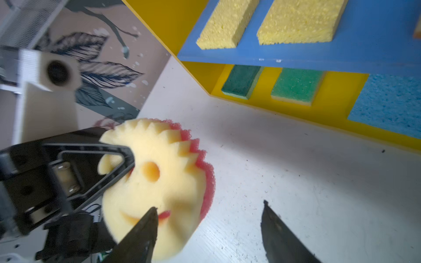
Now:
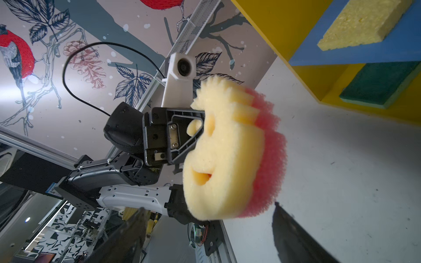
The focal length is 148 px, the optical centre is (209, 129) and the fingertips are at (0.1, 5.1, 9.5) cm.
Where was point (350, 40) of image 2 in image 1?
[217, 43]
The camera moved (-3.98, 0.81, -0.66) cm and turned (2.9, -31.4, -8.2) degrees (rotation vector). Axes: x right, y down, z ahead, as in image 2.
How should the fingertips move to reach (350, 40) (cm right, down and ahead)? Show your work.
In image 1: (217, 43)
Lens distortion: small
With the camera's turn undone = (217, 43) rotated by (-2.9, 31.4, 8.2) degrees = (324, 43)
Parallax in x = 324 - 350 = -26 px
Pixels from centre = 324 - 209 = 115 px
Depth = (focal length · move right - pixels from centre · move ahead) / parallax = (148 · (-3.98) - 115 · (-0.66)) / (-26) = (-589.04 - (-75.9)) / (-26) = -513.14 / (-26) = 19.7 cm
Right of the camera ≈ 18.8 cm
Down from the camera ≈ -11.2 cm
Offset = (right, down, depth) - fingertips = (18.8, -11.2, 19.7) - (0.1, 5.1, 9.5) = (18.7, -16.3, 10.2) cm
If I closed now, would that point be between the fingertips? no
